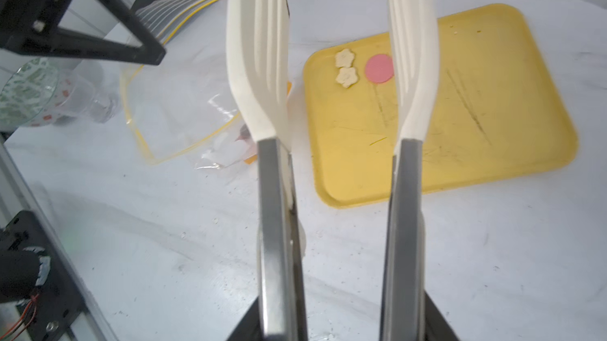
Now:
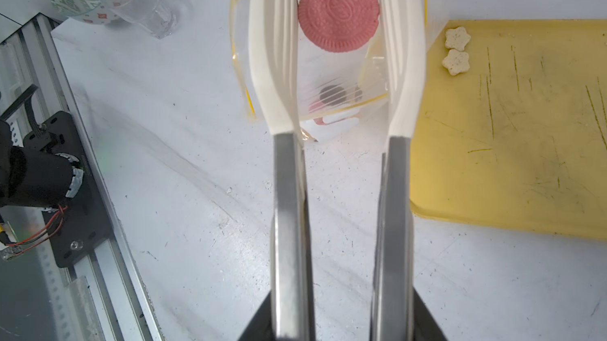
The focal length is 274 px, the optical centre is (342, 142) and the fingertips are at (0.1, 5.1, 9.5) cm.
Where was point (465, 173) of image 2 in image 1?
[370, 162]
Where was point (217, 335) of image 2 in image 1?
out of view
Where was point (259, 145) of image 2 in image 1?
[203, 188]
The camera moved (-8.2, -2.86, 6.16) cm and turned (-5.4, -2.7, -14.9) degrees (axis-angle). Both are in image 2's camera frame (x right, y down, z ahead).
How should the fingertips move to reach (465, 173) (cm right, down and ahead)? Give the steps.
Same point in image 1: (370, 162)
Lens distortion: small
Without the rotation = (370, 162) rotated by (5.4, 2.7, 14.9) degrees = (380, 145)
Parallax in x = 380 − 465 = -85 px
Pixels from centre = 380 − 342 = 38 px
Depth = (focal length × move right − pixels from centre × move ahead) / parallax = (274 × (-8.2) − 38 × 6.16) / (-85) = (-2246.8 − 234.08) / (-85) = -2480.88 / (-85) = 29.2 cm
Right of the camera ≈ 13.2 cm
Down from the camera ≈ 3.1 cm
Offset = (right, down, depth) − fingertips = (13.2, 3.1, 29.2) − (0.1, 5.1, 9.5) = (13.1, -2.0, 19.7) cm
Between the fingers? no
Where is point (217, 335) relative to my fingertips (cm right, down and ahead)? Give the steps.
Same point in image 1: out of view, so can't triangulate
Depth ≈ 28.4 cm
Right of the camera ≈ -13.0 cm
Down from the camera ≈ 18.7 cm
Offset = (right, down, depth) − fingertips = (-13.0, 18.7, 28.4) − (0.1, 5.1, 9.5) = (-13.1, 13.6, 18.9) cm
Between the fingers? no
